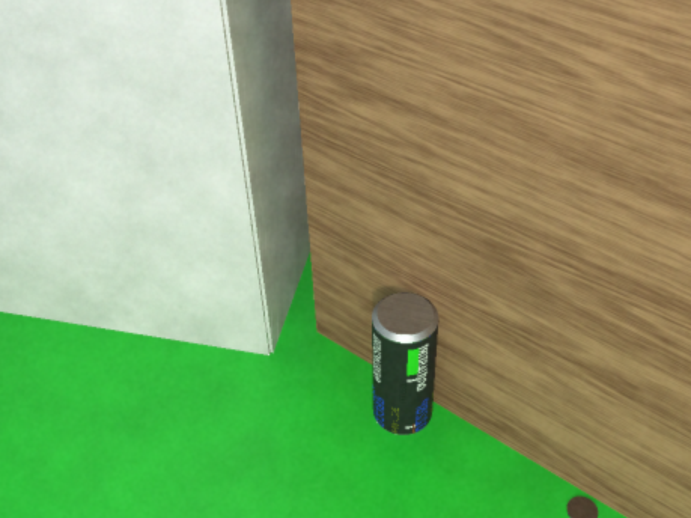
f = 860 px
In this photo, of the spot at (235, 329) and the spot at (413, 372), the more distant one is the spot at (235, 329).
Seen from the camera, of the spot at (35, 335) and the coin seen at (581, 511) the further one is the spot at (35, 335).
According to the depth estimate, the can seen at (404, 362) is 68.6 cm from the camera.
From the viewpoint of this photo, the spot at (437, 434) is 76.2 cm away.
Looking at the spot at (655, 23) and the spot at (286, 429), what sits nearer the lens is the spot at (655, 23).
